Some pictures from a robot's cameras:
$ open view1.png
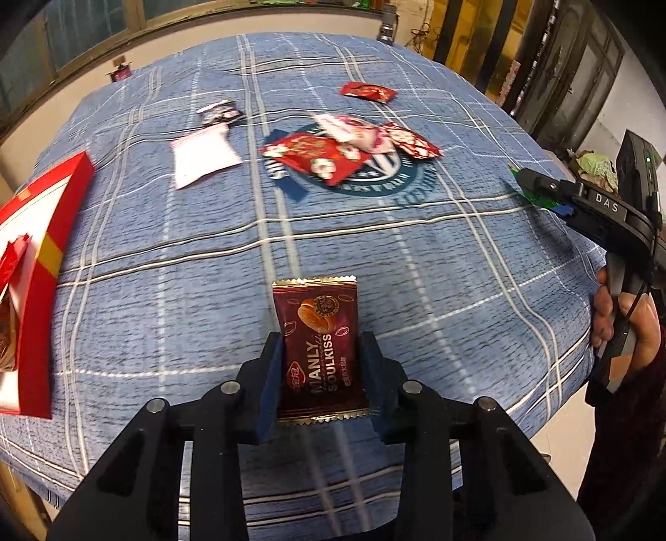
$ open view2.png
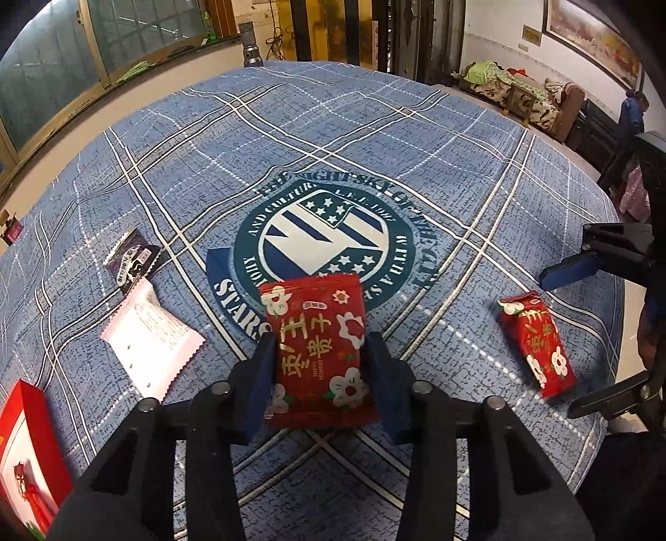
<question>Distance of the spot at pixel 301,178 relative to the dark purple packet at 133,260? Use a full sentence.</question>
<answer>The vector from the dark purple packet at 133,260 to the spot at pixel 301,178 has a length of 15.1 centimetres.</answer>
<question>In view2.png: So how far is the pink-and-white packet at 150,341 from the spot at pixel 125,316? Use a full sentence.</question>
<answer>The pink-and-white packet at 150,341 and the spot at pixel 125,316 are 3.1 centimetres apart.</answer>
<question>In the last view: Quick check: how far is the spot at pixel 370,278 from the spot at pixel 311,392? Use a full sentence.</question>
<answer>distance from the spot at pixel 370,278 to the spot at pixel 311,392 is roughly 7.5 centimetres</answer>
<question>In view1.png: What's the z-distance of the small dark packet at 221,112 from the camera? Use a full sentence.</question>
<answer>Relative to the camera, the small dark packet at 221,112 sits at a depth of 21.6 centimetres.</answer>
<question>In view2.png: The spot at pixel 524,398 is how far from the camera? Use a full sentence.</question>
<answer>From the lens, the spot at pixel 524,398 is about 9.6 centimetres away.</answer>
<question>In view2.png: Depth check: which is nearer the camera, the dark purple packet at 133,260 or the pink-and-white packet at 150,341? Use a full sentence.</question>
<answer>Between the pink-and-white packet at 150,341 and the dark purple packet at 133,260, the nearer to the camera turns out to be the pink-and-white packet.</answer>
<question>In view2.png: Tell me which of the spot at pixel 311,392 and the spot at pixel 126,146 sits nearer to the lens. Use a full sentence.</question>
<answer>The nearer to the camera, of the spot at pixel 311,392 and the spot at pixel 126,146, is the spot at pixel 311,392.</answer>
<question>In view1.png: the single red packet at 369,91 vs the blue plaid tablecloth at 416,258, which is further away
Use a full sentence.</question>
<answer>Checking the single red packet at 369,91 against the blue plaid tablecloth at 416,258, the farther from the camera turns out to be the single red packet.</answer>
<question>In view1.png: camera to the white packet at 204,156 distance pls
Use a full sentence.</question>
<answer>The white packet at 204,156 lies at roughly 18.5 centimetres from the camera.</answer>
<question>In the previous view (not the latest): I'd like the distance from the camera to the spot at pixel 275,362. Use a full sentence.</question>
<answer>The z-distance from the camera to the spot at pixel 275,362 is 9.8 centimetres.</answer>
